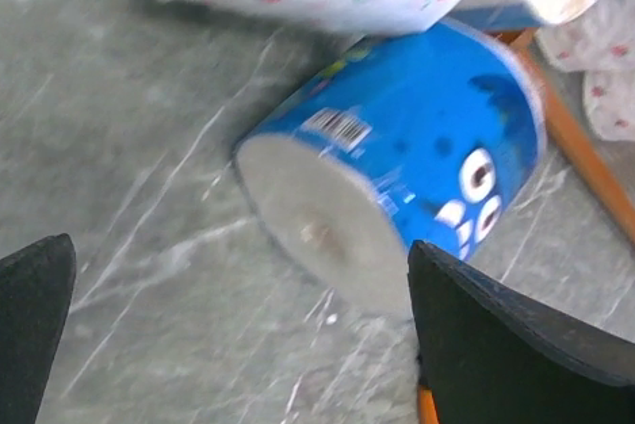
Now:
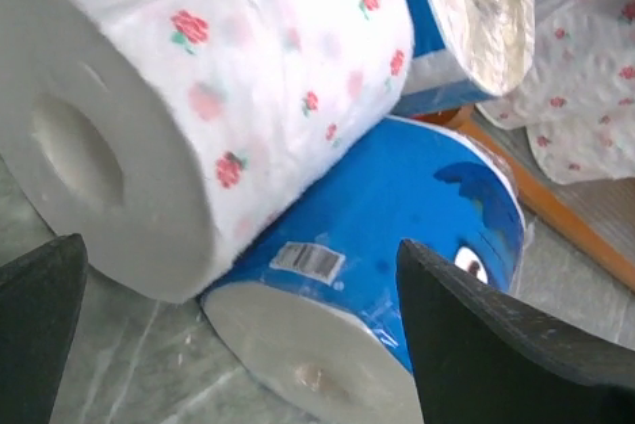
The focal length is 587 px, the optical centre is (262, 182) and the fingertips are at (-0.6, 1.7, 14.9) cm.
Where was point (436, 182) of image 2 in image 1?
[470, 86]
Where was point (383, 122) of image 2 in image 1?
[436, 26]
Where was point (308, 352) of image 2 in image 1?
[318, 210]
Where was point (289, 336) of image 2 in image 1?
[305, 193]
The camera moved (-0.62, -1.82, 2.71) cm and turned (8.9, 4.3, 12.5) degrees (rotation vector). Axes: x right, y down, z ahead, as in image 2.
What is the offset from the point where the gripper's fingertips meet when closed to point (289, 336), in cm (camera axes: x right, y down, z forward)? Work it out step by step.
Same point in image 1: (305, 193)
Lens distortion: small
Corrected for the turn = (305, 193) rotated by (-8.9, -4.3, -12.5) degrees = (273, 279)
Shift in y = 279 − 336 = -57 px
Pixels from centre = 279 − 182 = 97 px
Depth = (focal length × move down − pixels from centre × move ahead) ÷ shift = (587 × (-1.82) − 97 × 2.71) ÷ (-57) = (-1068.34 − 262.87) ÷ (-57) = -1331.21 ÷ (-57) = 23.4 cm
Right of the camera = (x − centre x) × depth ÷ focal length = (289 − 262) × 23.4 ÷ 587 = 1.1 cm
Down from the camera = (y − centre y) × depth ÷ focal length = (336 − 182) × 23.4 ÷ 587 = 6.1 cm
From the fingertips = (right, down, depth) − fingertips = (1.1, 6.1, 23.4) − (-0.6, 1.7, 14.9) = (1.7, 4.4, 8.5) cm
Would closing now pinch that exact spot? no
